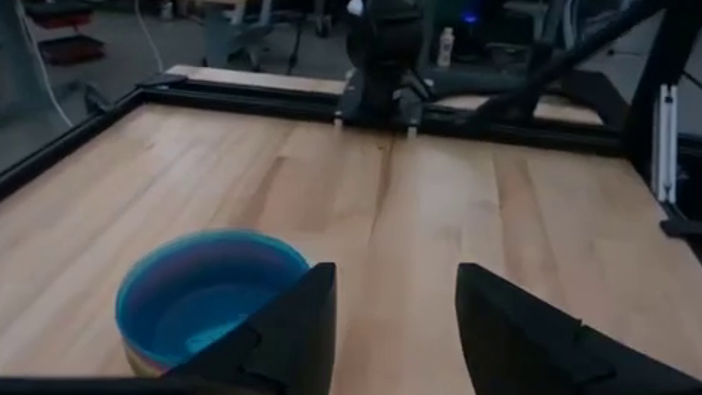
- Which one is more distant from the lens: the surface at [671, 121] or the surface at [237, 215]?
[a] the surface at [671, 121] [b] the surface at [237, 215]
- a
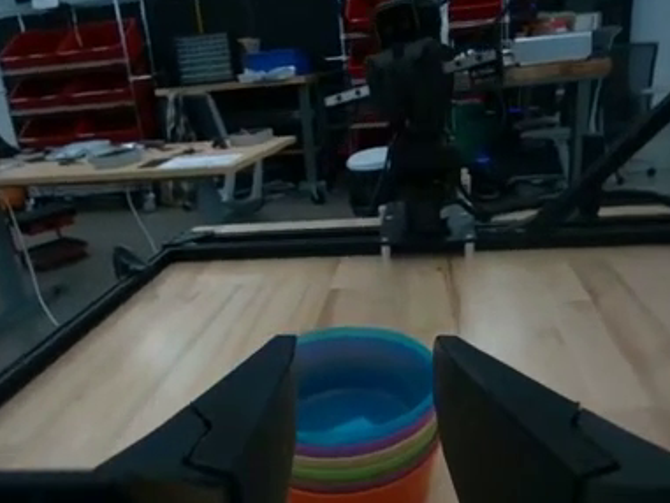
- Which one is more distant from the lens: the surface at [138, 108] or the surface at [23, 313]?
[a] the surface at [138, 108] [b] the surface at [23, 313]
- a
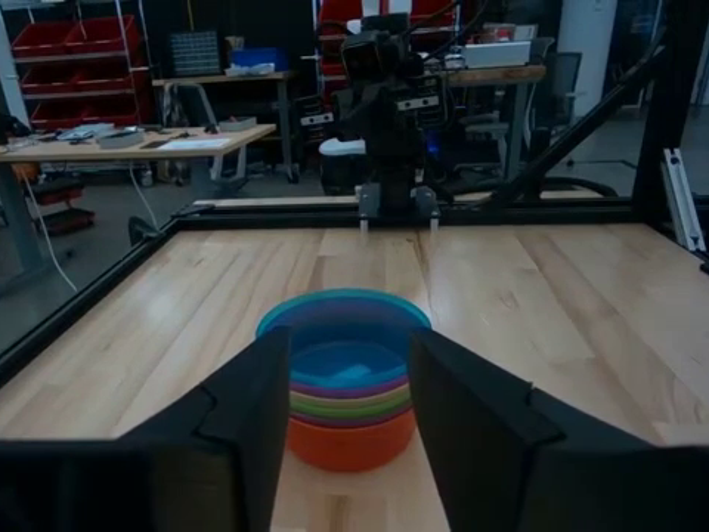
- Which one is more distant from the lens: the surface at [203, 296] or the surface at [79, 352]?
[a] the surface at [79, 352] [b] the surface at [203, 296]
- b
